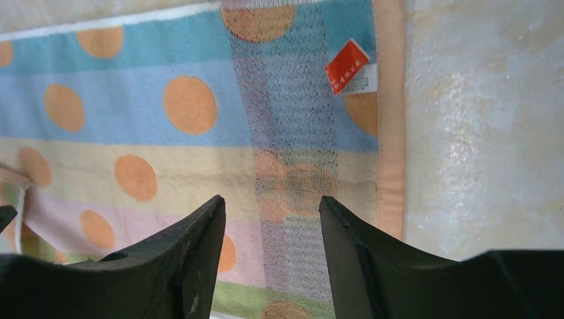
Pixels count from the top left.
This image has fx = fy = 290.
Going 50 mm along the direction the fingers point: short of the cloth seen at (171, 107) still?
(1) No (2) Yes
2

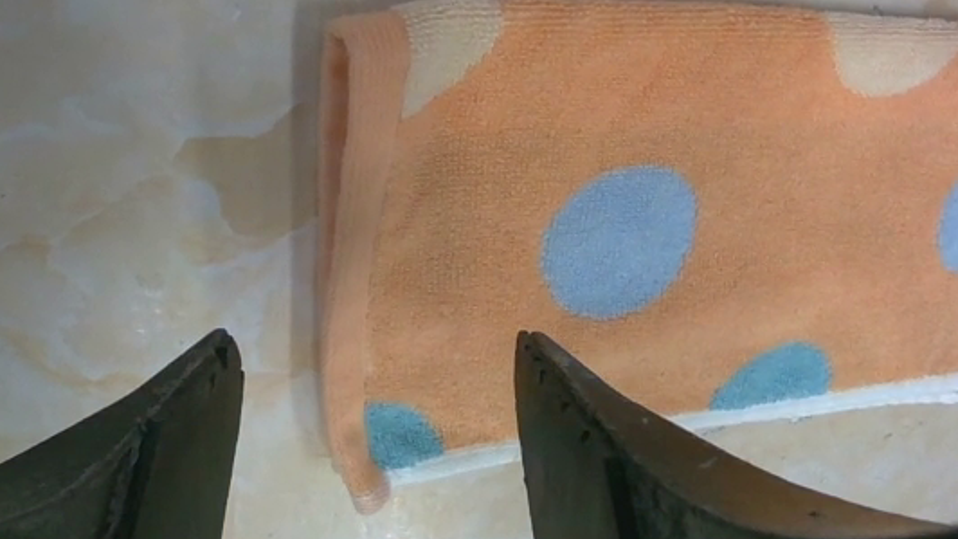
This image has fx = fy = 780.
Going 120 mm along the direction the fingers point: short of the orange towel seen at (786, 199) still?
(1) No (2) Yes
1

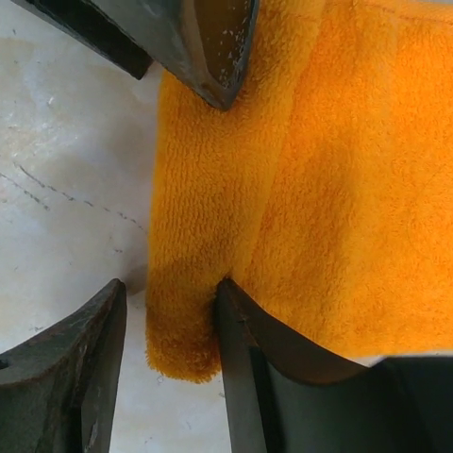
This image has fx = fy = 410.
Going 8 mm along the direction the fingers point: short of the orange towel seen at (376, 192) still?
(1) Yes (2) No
1

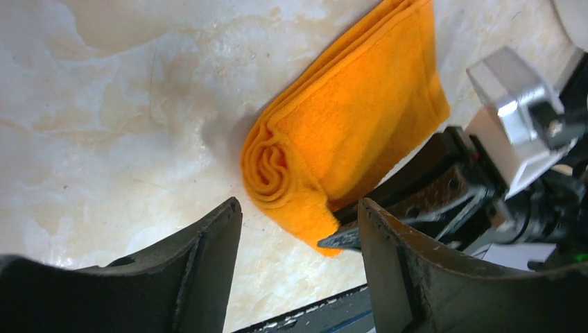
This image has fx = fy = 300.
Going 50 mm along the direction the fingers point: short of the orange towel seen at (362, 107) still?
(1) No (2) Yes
2

